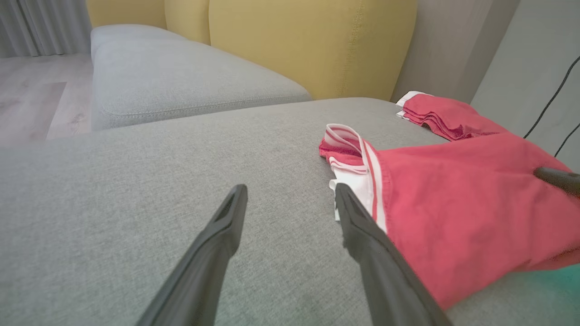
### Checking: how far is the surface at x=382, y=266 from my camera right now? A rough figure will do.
68mm

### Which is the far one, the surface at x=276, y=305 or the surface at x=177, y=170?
the surface at x=177, y=170

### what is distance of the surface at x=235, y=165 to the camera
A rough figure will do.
218mm

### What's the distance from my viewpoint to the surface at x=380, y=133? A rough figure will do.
338mm

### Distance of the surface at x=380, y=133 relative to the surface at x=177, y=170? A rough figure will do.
282mm

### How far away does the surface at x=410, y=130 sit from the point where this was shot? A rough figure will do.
373mm

